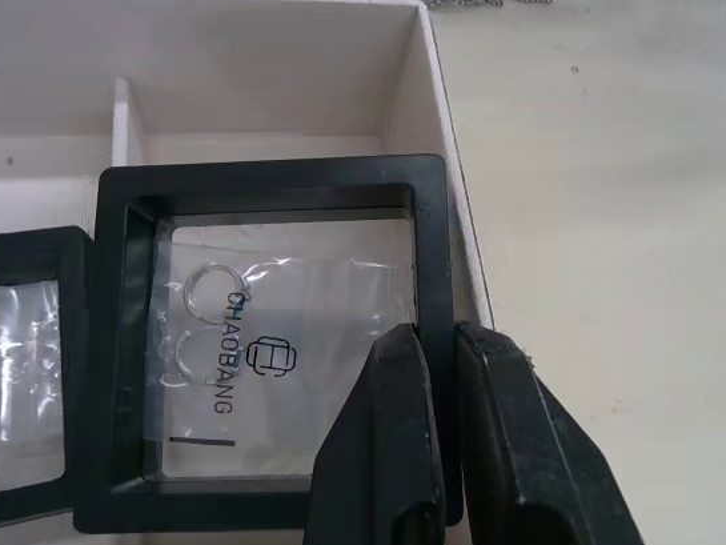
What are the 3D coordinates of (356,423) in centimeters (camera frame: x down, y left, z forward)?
(2.0, 0.1, 6.9)

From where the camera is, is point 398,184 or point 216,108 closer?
point 398,184

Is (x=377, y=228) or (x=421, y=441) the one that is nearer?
(x=421, y=441)

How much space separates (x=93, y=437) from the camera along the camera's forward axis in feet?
0.324

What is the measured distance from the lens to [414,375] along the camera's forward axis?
74 millimetres

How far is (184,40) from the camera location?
0.470ft

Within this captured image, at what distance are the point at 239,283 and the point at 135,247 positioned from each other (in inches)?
0.86

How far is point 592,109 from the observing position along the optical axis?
8.73 inches

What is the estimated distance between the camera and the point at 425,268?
0.327 ft

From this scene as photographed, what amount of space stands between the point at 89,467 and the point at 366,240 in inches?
2.68

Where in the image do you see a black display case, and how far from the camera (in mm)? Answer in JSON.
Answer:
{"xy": [269, 343], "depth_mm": 105}

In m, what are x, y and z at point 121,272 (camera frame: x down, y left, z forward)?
(0.000, 0.046, 0.104)

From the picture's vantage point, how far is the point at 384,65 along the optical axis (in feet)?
0.519

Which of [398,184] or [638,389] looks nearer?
[398,184]

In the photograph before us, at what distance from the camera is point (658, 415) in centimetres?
17.4

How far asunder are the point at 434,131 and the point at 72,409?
3.99 inches

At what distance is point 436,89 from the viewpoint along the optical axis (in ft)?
0.425

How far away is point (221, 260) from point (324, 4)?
7.3 centimetres
